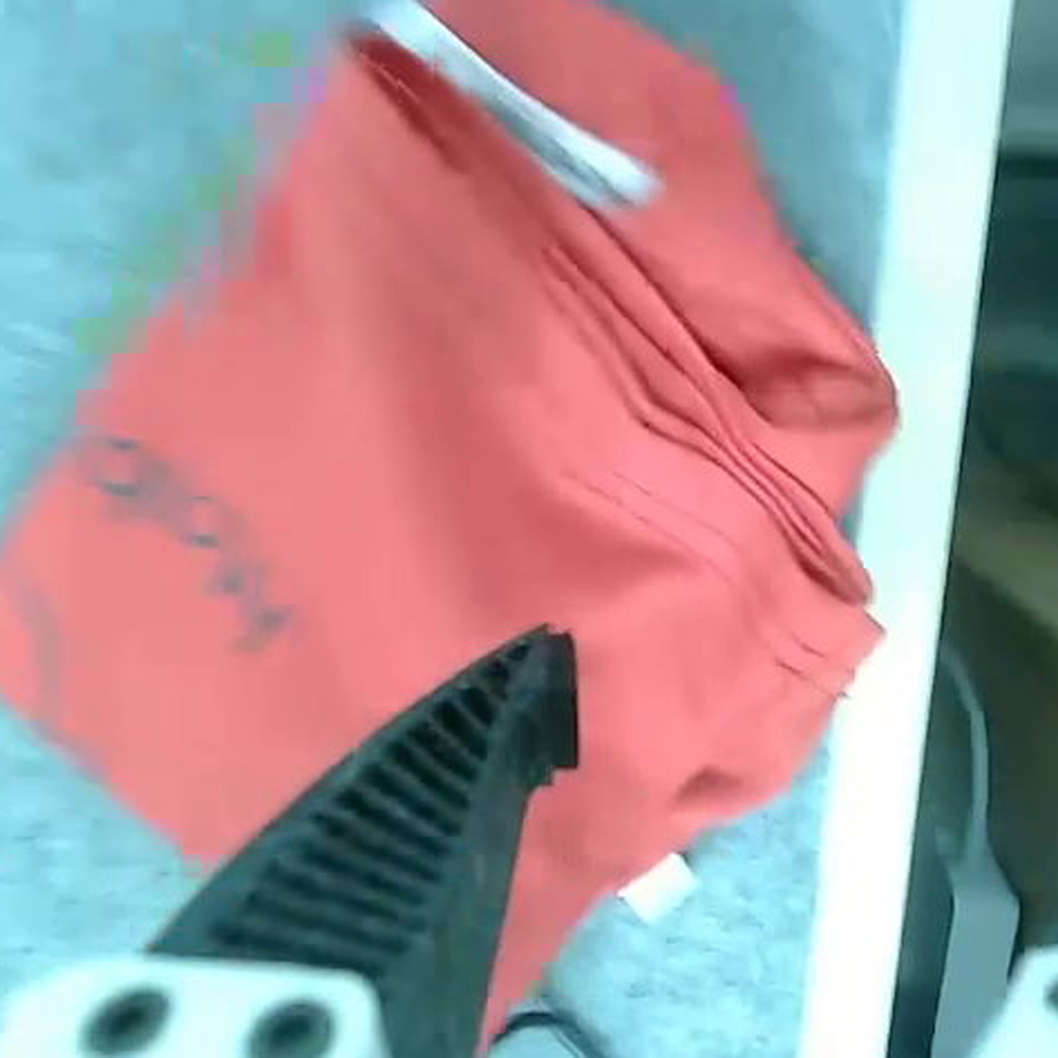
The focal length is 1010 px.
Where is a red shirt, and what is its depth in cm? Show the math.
Pixel: (450, 446)
Edges: (206, 285), (819, 734)
Size in pixels = √((819 - 206)² + (734 - 285)²) = 760 px
True size ≈ 15.4 cm
Distance = focal length · true size / size in pixels = 1010 · 15.4 / 760 = 20.5 cm
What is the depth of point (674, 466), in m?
0.204
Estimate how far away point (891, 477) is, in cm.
22.8
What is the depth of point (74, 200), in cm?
20.0
